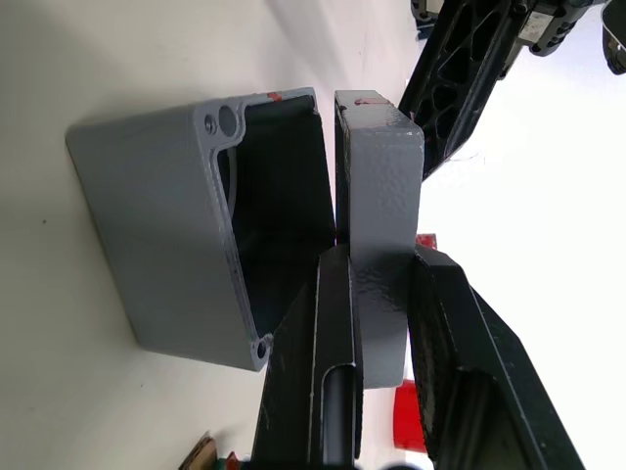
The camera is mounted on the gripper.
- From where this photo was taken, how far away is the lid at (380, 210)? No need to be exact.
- 0.08 meters
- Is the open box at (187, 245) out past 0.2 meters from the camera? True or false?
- False
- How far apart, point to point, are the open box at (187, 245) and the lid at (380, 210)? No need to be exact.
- 0.05 meters
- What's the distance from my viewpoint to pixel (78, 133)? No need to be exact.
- 0.09 meters
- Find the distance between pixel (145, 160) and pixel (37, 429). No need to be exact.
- 0.06 meters
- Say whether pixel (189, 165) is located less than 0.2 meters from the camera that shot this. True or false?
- True
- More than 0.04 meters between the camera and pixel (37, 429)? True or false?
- True
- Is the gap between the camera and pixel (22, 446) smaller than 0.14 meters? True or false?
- True
